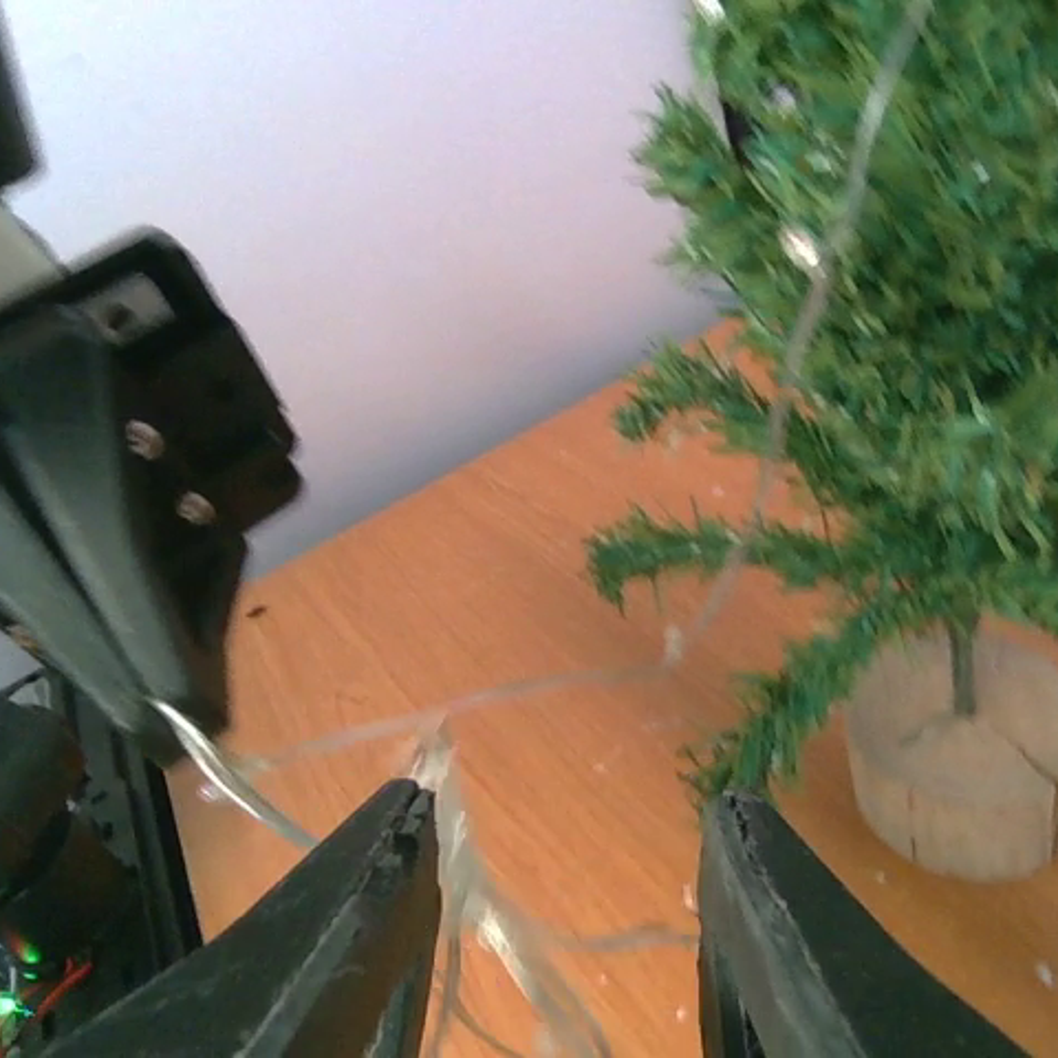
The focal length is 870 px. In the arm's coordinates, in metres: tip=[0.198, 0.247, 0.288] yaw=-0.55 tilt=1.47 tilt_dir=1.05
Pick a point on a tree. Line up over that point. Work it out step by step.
Tree: at (1043, 320)
Spot straight below the gripper: below the image
Offset right in the image ≈ 0.118 m
Offset up in the image ≈ 0.158 m
Image right, in the arm's axes = (cos(yaw), sin(yaw)) = (cos(-0.55), sin(-0.55)) = (0.853, -0.523)
Image up, in the arm's axes = (-sin(yaw), cos(yaw)) = (0.523, 0.853)
Move = offset right × image right + offset up × image up = 0.118 × (0.853, -0.523) + 0.158 × (0.523, 0.853) = (0.183, 0.073) m
Goal = tip + move = (0.198, 0.247) + (0.183, 0.073) = (0.381, 0.320) m
Distance to move = √(0.183² + 0.073²) = 0.197 m
Lined up already (within 0.02 m)? 0.197 ≥ 0.02, so no
